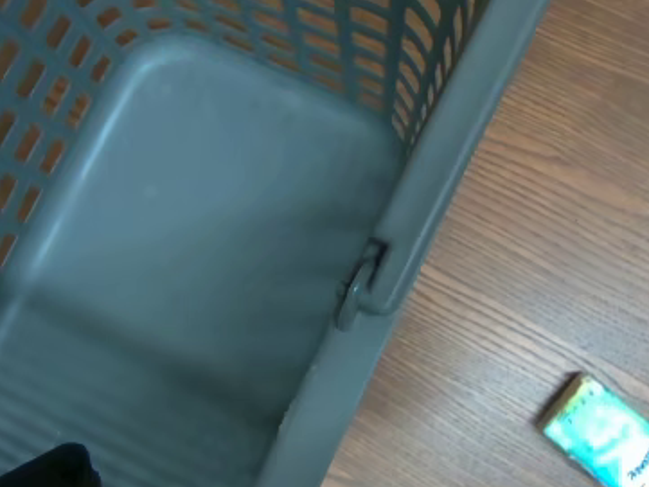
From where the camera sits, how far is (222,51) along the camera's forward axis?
1.483ft

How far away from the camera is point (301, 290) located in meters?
0.421

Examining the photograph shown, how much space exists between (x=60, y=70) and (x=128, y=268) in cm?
13.8

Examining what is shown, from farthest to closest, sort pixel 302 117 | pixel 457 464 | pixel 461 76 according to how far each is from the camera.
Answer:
pixel 302 117
pixel 457 464
pixel 461 76

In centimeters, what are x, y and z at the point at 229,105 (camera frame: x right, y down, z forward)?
(-6.9, -10.2, 45.1)

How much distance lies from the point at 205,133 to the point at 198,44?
0.067 meters

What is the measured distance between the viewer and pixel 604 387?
0.377m

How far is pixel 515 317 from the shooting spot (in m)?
0.416

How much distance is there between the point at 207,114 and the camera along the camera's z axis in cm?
45.2

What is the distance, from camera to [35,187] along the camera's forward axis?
43.0 centimetres

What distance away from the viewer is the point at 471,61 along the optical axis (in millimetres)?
162

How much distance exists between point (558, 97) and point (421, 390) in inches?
9.74

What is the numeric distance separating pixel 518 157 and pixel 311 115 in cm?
15.9

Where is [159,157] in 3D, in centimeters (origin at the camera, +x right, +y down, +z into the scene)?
(-12.0, -6.3, 45.1)

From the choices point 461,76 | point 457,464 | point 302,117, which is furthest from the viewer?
point 302,117

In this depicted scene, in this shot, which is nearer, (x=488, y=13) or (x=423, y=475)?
(x=488, y=13)

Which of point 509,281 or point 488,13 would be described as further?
point 509,281

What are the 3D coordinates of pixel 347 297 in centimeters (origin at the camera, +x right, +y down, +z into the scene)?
(0.7, 1.5, 15.7)

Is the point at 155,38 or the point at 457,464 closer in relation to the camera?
the point at 457,464

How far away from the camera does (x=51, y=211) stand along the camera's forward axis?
0.447m

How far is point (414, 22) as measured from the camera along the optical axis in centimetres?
32.1

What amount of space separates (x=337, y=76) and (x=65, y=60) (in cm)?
17.6

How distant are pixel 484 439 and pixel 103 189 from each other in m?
0.333
